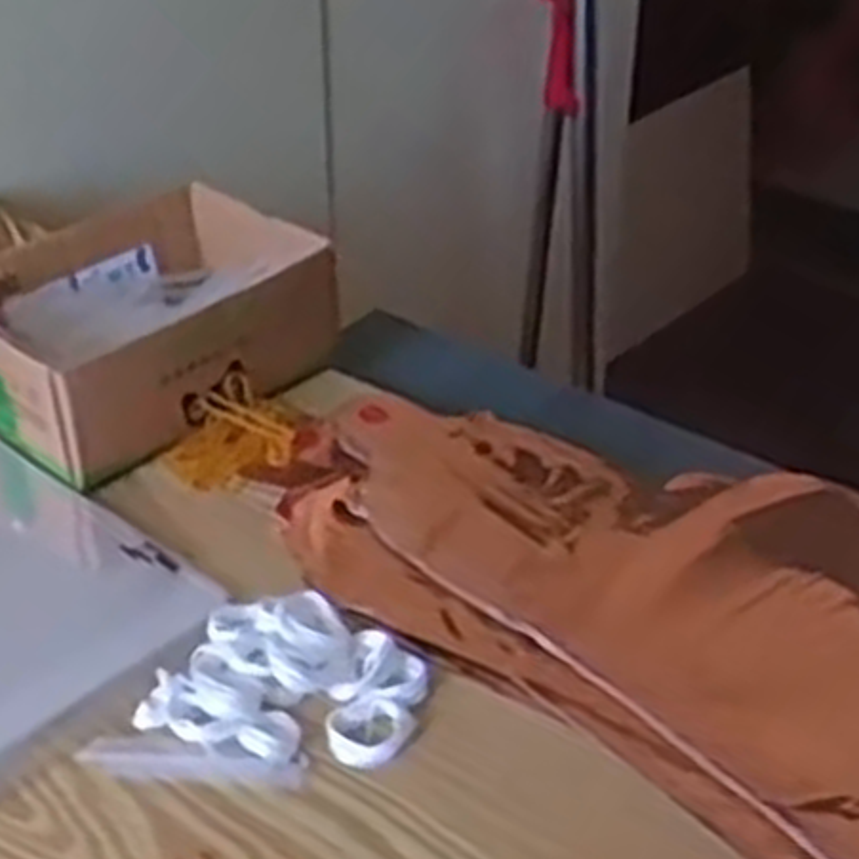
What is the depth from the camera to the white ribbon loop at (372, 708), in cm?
61.5
